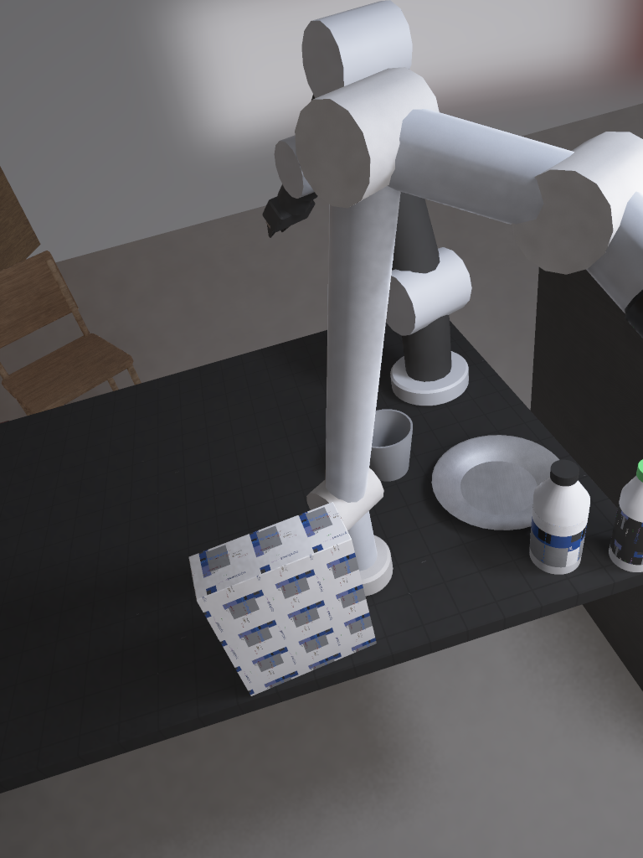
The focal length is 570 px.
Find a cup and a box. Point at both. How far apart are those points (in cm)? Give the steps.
Cup: at (388, 434), depth ≈ 92.3 cm
Box: at (285, 597), depth ≈ 58.8 cm
Offset across the image ≈ 22.0 cm
Depth offset = 92.3 − 58.8 = 33.5 cm
Straight-line distance = √(offset across the image² + depth offset²) = √(22.0² + 33.5²) = 40.1 cm
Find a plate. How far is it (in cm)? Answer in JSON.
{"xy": [491, 480], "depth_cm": 85.5}
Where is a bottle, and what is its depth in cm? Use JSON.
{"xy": [559, 519], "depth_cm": 65.6}
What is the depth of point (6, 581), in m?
0.89
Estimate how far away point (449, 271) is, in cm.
90.8
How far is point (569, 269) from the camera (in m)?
0.35
